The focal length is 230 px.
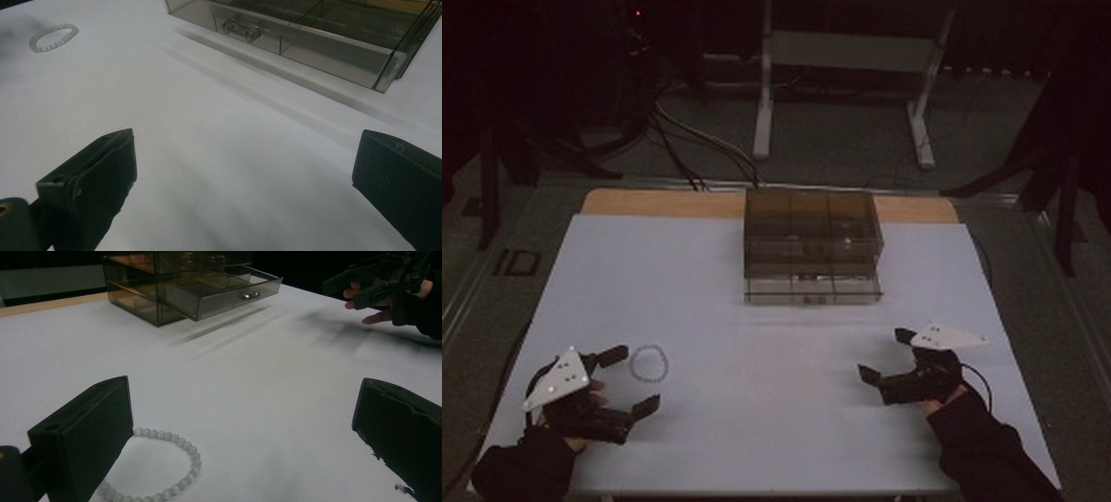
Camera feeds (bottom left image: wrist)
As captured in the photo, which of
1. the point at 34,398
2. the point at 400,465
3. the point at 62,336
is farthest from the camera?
the point at 62,336

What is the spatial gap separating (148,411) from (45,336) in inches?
7.58

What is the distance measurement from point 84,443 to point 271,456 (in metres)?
0.14

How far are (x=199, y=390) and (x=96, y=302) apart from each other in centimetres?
28.4

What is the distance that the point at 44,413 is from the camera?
0.18 metres

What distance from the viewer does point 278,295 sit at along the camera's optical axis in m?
0.54

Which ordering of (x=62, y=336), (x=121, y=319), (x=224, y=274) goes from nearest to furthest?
(x=62, y=336) → (x=121, y=319) → (x=224, y=274)

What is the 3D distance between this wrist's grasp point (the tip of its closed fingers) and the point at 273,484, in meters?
0.08

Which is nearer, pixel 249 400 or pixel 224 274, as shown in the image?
pixel 249 400

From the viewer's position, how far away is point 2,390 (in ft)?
0.65

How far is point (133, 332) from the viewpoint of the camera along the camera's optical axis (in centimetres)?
31.2

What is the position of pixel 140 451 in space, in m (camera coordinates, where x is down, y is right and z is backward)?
(0.054, -0.059, -0.163)

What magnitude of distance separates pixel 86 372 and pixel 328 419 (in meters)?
0.24

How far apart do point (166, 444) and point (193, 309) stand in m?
0.17

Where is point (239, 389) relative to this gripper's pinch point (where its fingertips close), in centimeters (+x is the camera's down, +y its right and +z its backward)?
(0.6, 1.0, -12.1)

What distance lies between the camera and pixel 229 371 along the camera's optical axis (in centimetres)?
25.9

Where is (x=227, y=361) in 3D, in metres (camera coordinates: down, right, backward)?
(-0.019, 0.008, -0.277)

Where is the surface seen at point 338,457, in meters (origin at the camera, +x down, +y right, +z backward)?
(0.064, 0.093, -0.178)

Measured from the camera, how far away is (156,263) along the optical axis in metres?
0.28

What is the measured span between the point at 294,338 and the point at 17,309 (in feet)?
1.37

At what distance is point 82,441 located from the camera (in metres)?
0.06

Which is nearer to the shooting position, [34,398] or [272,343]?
[34,398]

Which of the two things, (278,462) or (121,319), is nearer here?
(278,462)

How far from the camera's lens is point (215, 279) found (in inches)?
15.03

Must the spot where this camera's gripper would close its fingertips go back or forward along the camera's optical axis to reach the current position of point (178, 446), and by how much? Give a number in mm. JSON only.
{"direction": "forward", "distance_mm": 57}

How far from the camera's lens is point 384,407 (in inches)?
2.94

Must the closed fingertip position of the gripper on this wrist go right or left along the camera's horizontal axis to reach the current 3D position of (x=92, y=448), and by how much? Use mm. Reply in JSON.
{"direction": "left", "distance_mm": 47}
